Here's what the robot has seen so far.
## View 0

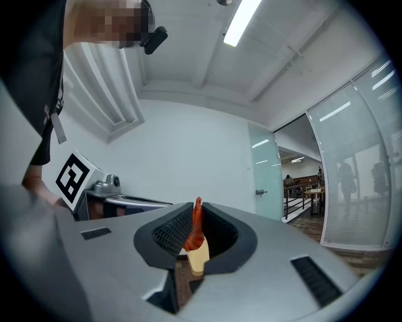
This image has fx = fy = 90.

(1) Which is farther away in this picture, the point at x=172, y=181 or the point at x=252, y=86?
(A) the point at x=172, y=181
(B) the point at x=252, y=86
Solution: B
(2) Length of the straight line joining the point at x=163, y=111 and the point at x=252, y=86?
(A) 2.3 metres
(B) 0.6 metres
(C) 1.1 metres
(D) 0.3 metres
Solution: A
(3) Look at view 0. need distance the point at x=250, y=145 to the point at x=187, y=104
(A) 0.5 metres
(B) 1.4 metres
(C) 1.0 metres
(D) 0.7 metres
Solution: B
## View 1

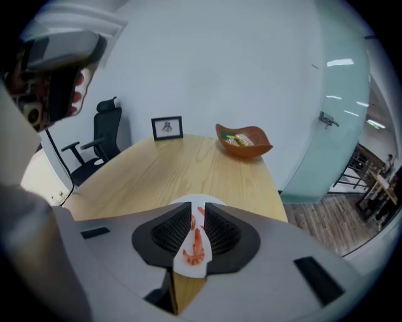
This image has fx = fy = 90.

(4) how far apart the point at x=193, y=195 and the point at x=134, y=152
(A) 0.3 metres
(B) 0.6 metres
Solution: A
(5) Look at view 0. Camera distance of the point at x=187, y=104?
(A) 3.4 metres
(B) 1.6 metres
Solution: B
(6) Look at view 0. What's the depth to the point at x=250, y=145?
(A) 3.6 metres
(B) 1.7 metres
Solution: B
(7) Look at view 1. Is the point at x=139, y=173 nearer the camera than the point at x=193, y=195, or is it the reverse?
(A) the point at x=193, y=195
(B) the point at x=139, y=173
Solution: A
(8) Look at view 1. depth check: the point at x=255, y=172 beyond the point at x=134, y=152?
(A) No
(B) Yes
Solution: A
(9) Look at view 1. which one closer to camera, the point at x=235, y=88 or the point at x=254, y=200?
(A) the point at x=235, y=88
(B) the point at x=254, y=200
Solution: B
